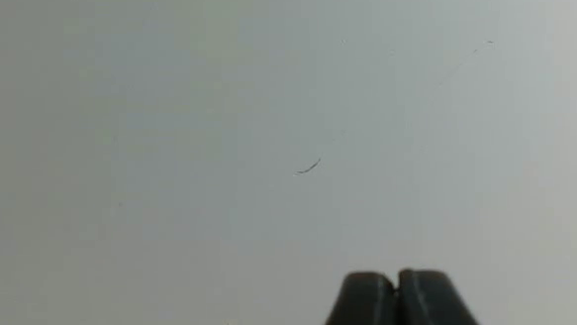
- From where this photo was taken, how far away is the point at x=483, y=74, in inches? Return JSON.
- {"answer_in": 14}
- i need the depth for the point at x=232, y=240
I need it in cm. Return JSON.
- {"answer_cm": 34}
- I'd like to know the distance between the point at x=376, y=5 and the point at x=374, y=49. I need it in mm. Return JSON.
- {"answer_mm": 18}
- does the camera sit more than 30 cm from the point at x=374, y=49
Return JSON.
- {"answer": true}
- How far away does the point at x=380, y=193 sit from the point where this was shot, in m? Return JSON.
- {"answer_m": 0.35}
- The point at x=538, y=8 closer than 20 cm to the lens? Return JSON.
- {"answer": false}
